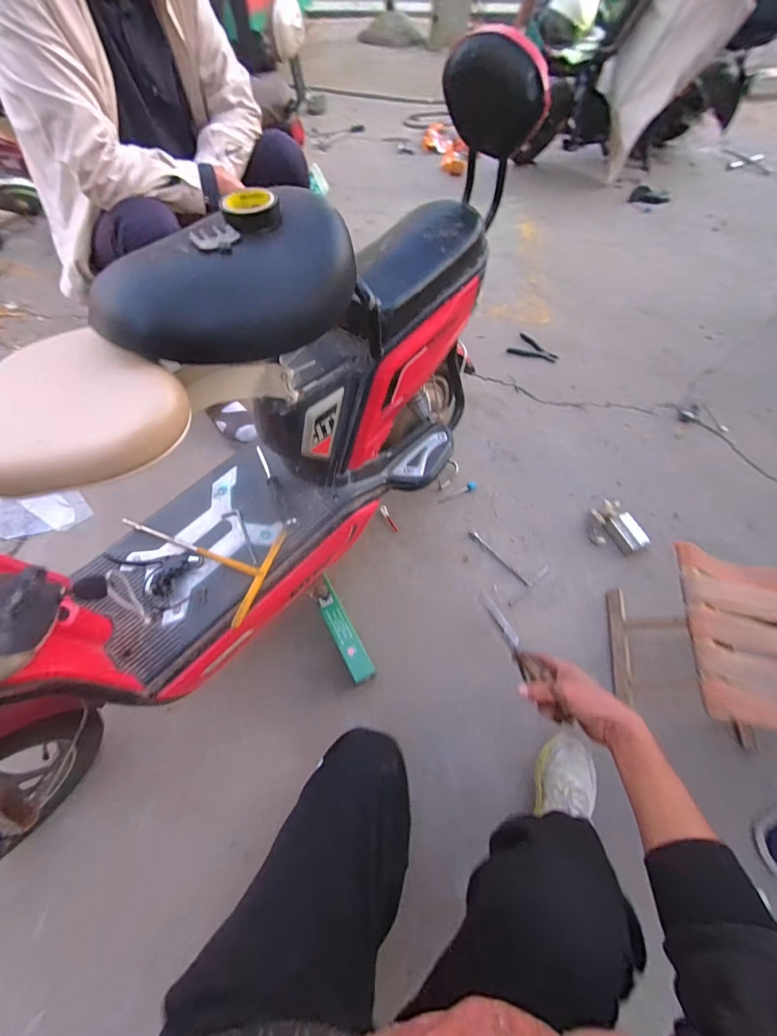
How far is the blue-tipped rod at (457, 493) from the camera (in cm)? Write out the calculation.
Opposite edges: (438, 498), (477, 486)
Actual size across the line of sight ≈ 12.6 cm
Apparent size = √((477 - 438)² + (498 - 486)²) = 41 px
Focal length ≈ 370 px
Depth = focal length · actual size / apparent size = 370 · 12.6 / 41 = 113.7 cm
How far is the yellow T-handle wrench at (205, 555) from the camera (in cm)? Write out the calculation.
Opposite edges: (123, 524), (285, 535)
Actual size across the line of sight ≈ 28.6 cm
Apparent size = √((285 - 123)² + (535 - 524)²) = 162 px
Depth = focal length · actual size / apparent size = 370 · 28.6 / 162 = 65.3 cm
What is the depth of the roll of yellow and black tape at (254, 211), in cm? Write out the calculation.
Opposite edges: (221, 211), (280, 211)
Actual size across the line of sight ≈ 6.5 cm
Apparent size = 280 - 221 = 59 px
Depth = focal length · actual size / apparent size = 370 · 6.5 / 59 = 40.8 cm
